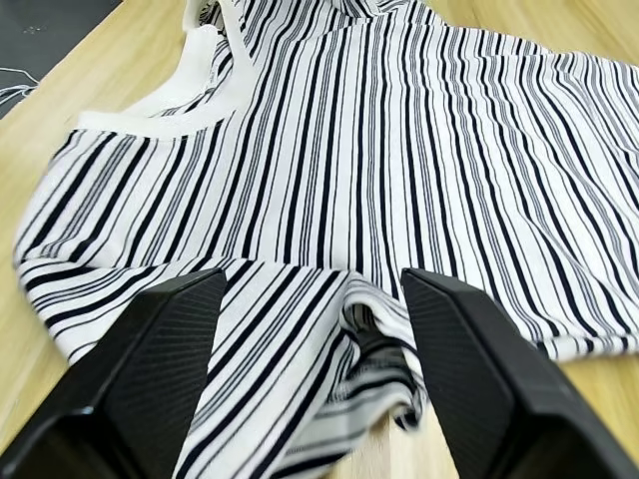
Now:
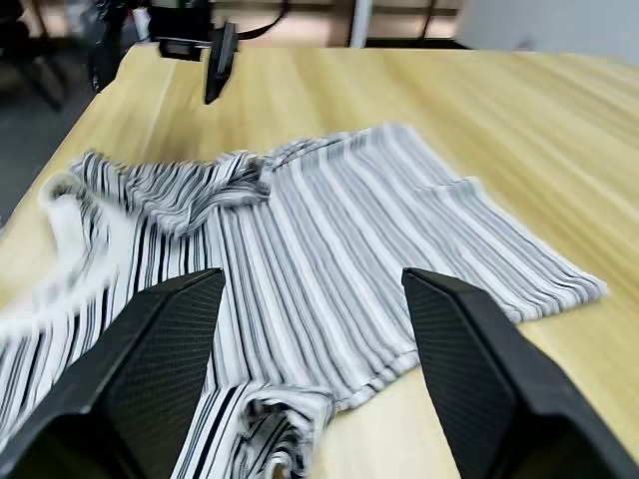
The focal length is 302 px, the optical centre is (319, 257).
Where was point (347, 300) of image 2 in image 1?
hidden
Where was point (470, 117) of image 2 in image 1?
out of view
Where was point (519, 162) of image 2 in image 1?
out of view
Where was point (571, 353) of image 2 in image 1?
out of view
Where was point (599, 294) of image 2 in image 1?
out of view
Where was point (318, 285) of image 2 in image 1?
hidden
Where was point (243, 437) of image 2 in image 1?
moved
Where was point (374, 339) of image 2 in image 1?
hidden
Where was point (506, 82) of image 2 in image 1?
out of view
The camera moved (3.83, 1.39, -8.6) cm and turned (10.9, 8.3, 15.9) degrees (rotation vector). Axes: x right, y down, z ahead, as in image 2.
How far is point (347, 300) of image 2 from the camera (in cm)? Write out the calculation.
Match in image 1: hidden, so can't triangulate
Estimated depth ≈ 22.0 cm
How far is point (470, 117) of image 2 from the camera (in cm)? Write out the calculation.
Match in image 1: out of view, so can't triangulate
Estimated depth ≈ 46.9 cm
